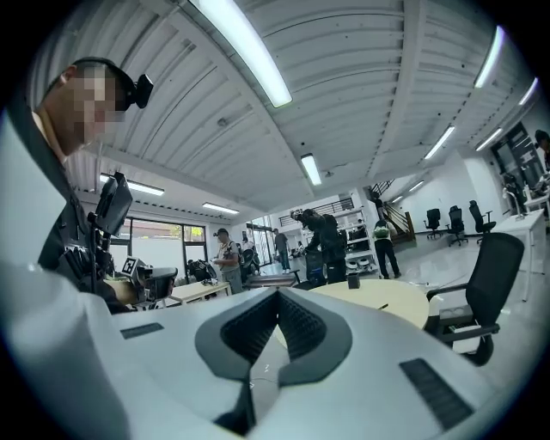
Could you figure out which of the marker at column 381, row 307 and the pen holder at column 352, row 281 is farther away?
The pen holder.
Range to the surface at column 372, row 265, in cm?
Approximately 314.0 cm.
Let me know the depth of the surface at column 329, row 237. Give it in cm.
Approximately 167.5 cm.
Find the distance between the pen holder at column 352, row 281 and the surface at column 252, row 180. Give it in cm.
Approximately 282.1 cm.
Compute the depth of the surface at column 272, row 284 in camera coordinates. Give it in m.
Approximately 4.143 m.
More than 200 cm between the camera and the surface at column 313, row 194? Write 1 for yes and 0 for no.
1
